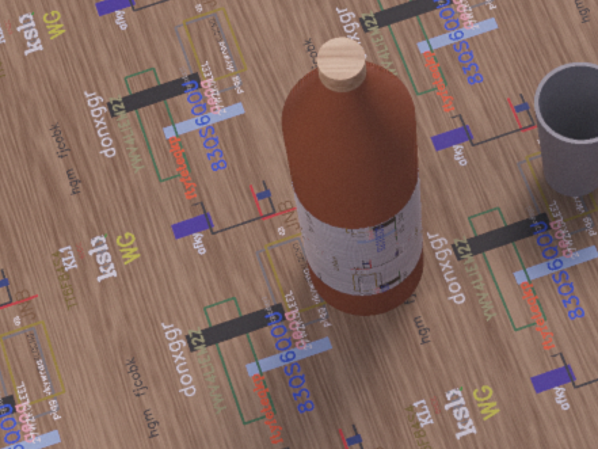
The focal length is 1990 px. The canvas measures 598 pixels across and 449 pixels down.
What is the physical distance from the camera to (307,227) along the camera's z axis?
4.570 ft

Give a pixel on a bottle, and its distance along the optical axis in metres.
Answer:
(355, 181), 1.287 metres

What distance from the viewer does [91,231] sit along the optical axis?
1542 mm

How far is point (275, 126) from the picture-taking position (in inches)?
61.72

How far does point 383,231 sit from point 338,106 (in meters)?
0.143

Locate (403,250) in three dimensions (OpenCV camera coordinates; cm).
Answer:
(7.4, 1.8, 141.5)

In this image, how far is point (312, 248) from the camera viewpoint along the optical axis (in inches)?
55.97

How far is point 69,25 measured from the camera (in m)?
1.622

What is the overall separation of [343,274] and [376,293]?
41 millimetres

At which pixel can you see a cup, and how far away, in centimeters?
(578,115), 150.3 centimeters

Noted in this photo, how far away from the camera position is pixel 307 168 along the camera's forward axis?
1292 millimetres

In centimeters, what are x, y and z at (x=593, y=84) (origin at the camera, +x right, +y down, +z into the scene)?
(21.6, -10.3, 146.4)

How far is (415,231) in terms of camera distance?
141.6 cm

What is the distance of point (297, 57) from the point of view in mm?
1592
